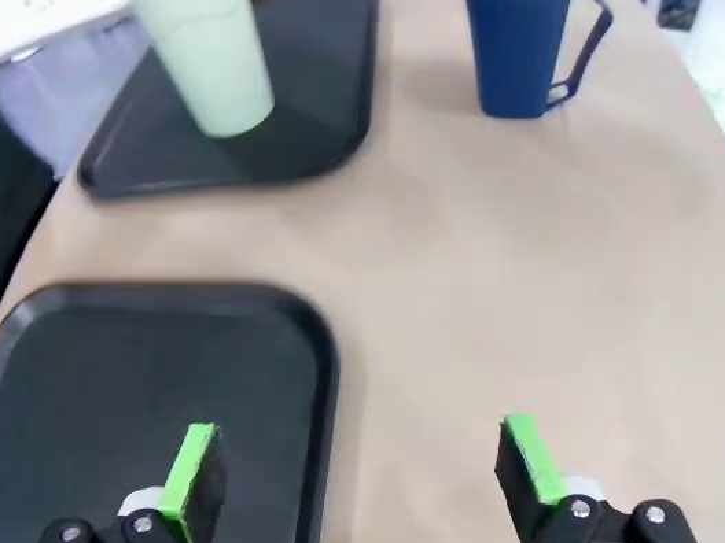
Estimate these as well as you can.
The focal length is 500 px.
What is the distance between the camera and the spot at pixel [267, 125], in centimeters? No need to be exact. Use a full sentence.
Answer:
The camera sees the spot at pixel [267, 125] at a depth of 39 cm.
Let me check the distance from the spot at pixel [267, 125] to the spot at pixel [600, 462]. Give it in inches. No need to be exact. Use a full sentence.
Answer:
The straight-line distance between the spot at pixel [267, 125] and the spot at pixel [600, 462] is 13 in.
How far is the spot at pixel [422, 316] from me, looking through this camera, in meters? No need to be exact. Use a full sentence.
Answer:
Relative to the camera, the spot at pixel [422, 316] sits at a depth of 0.28 m.
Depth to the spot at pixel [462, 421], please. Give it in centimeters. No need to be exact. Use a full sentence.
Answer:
The spot at pixel [462, 421] appears at a camera distance of 24 cm.
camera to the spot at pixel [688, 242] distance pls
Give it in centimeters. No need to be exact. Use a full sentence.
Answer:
In this image, the depth of the spot at pixel [688, 242] is roughly 28 cm.
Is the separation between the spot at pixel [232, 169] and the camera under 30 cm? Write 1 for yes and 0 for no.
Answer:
0
